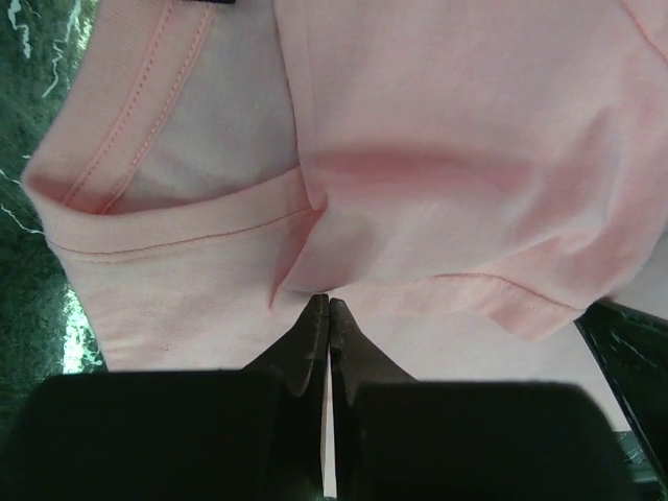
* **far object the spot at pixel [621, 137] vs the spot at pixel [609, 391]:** the spot at pixel [609, 391]
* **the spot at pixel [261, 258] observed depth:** 5.7 inches
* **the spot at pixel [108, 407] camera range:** 1.3 inches
